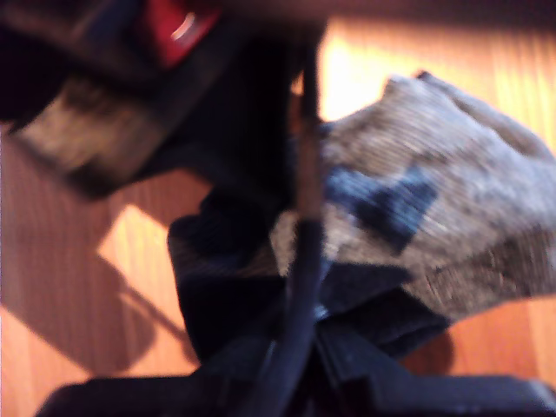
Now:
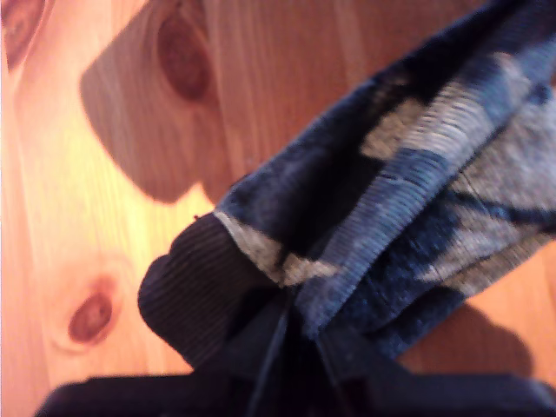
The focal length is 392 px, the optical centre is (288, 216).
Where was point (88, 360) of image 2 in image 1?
out of view
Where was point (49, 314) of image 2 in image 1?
out of view
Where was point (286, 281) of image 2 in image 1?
moved
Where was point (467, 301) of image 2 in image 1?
hidden
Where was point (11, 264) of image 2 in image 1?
out of view
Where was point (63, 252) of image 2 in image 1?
out of view
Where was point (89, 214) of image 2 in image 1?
out of view
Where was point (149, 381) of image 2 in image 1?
on the gripper
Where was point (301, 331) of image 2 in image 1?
on the gripper
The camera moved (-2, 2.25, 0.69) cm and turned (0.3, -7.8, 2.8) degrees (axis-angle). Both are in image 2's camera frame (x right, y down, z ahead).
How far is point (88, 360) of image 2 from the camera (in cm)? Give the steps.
Match in image 1: out of view, so can't triangulate
Depth ≈ 16.5 cm
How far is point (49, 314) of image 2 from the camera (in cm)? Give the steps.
Match in image 1: out of view, so can't triangulate
Depth ≈ 16.9 cm
